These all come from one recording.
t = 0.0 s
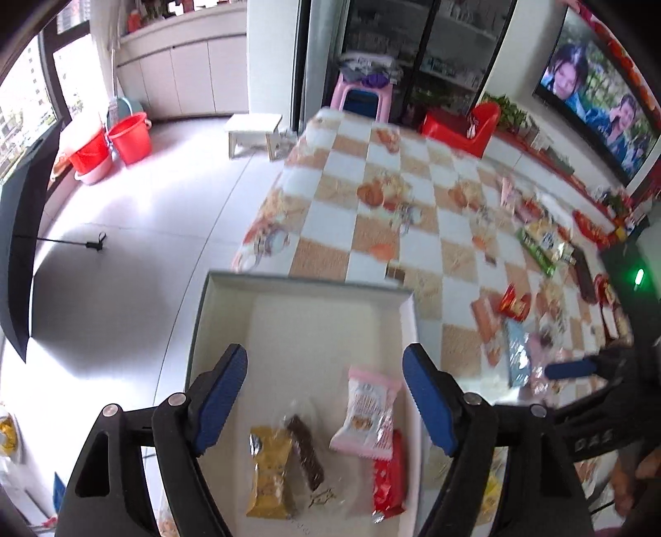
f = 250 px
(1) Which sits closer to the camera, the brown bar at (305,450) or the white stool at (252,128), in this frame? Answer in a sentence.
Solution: The brown bar is closest.
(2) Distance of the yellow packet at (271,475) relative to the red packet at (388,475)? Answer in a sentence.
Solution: My estimate is 10.3cm.
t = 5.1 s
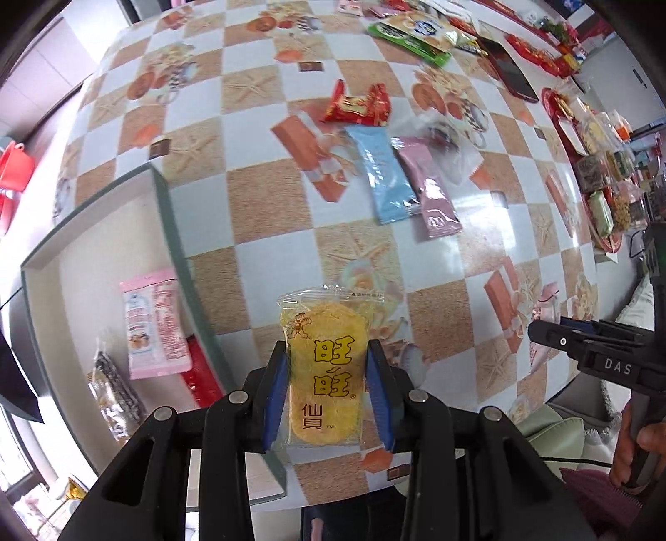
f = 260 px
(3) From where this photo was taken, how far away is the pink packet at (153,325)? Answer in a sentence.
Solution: I'd estimate 20.4cm.
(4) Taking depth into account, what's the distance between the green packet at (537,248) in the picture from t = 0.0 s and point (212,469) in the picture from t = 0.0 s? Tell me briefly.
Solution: ~59.3cm
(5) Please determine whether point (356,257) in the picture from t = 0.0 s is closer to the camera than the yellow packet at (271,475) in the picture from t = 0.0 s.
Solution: no
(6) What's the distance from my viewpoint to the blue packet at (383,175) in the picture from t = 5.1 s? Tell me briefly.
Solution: Depth: 24.4cm.
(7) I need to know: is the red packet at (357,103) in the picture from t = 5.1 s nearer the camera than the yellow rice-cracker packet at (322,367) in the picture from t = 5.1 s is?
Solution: no
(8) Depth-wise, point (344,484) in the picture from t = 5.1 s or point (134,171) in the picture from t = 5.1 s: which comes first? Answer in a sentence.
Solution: Point (134,171) in the picture from t = 5.1 s is in front.
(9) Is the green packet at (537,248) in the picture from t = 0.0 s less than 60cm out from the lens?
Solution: yes
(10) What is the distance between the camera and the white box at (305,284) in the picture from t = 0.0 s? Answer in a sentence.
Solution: It's 24.3cm away.
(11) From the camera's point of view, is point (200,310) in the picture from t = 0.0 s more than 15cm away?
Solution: yes
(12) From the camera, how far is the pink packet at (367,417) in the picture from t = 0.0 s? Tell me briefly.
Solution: 19.4cm from the camera.
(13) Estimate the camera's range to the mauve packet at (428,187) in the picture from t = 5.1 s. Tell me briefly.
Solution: Around 25.0cm.
